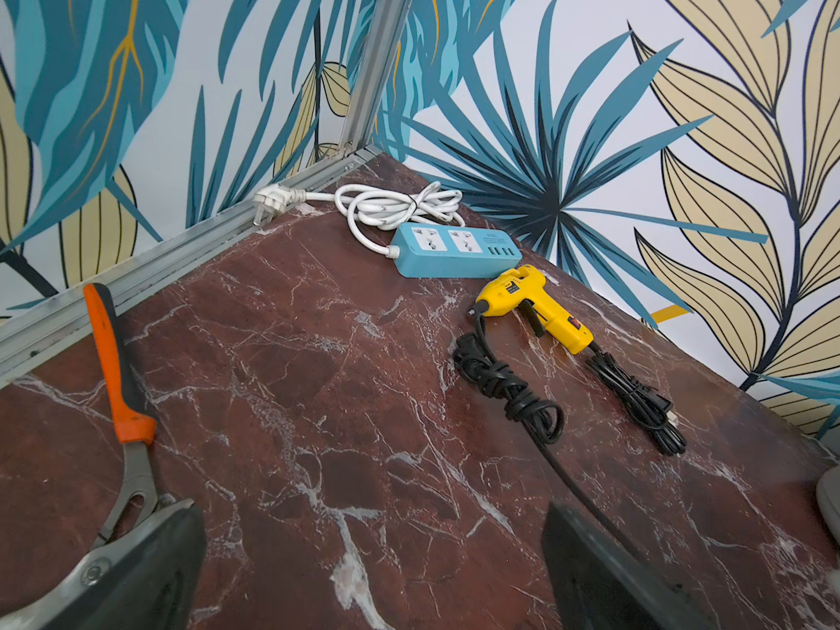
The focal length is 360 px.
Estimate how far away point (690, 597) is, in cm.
27.4
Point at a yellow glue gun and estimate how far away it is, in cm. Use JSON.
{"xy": [514, 289], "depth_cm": 38.9}
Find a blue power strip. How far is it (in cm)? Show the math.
Location: (439, 252)
Opposite edges: (456, 277), (457, 227)
Size in the image = sqrt((457 - 456)^2 + (277 - 227)^2) = 50 px
Actual size: about 5.6 cm
Depth = focal length * actual size / size in the image = 360 * 5.6 / 50 = 40.3 cm
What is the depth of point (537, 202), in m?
0.515
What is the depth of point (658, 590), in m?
0.065
